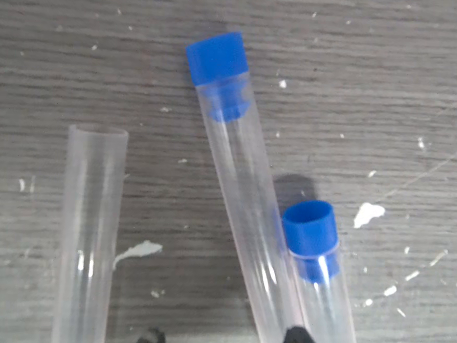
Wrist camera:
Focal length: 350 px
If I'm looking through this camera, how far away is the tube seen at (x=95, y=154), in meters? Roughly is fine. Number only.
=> 0.10
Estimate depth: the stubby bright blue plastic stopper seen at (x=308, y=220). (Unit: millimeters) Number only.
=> 101
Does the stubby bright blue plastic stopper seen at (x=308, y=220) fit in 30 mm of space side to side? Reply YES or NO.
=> YES
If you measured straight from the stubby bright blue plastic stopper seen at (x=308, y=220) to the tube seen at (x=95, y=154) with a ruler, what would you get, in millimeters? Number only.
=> 64
